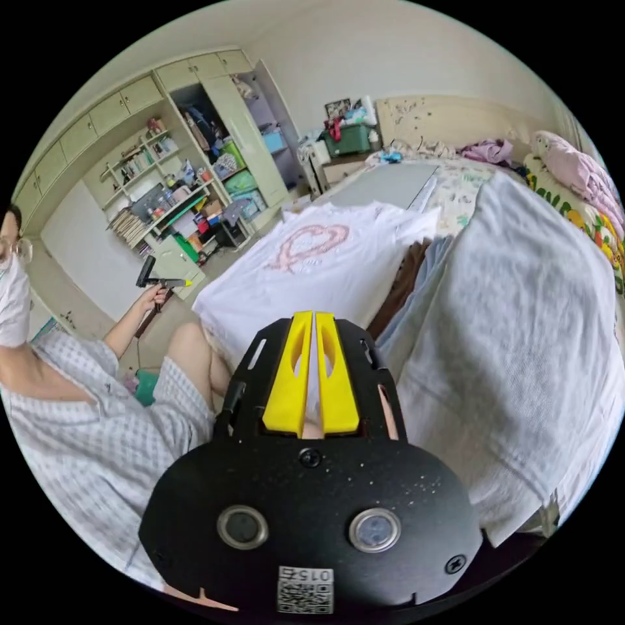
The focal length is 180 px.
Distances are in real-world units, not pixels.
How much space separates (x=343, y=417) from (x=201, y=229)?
2622mm

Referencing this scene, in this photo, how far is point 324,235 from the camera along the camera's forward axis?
1.796ft

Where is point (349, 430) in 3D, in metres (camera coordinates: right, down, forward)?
(0.014, 0.040, 0.058)

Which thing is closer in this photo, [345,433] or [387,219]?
[345,433]

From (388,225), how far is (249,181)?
220.3 centimetres

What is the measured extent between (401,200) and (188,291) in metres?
2.231

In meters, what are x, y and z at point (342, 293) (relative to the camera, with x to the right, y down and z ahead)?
(0.068, -0.050, 0.374)

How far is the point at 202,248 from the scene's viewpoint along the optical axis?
216.6 cm

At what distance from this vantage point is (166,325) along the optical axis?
1.723 m

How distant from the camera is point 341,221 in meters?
0.571

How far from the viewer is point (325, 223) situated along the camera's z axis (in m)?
0.599

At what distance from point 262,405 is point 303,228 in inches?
26.44

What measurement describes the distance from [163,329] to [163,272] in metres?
0.641

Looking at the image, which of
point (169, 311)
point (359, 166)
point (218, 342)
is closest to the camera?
point (218, 342)

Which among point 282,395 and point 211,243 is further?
point 211,243

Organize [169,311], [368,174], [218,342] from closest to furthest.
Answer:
[218,342]
[368,174]
[169,311]

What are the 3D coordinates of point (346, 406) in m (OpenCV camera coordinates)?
(0.014, 0.033, 0.064)

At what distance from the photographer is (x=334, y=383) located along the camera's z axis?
7.2 centimetres

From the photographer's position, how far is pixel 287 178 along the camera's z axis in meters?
2.318

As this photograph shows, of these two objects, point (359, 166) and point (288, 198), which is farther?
point (288, 198)

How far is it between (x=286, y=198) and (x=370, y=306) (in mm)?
2593

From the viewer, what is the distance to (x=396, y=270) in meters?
0.361

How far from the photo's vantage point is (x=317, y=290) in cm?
40.7
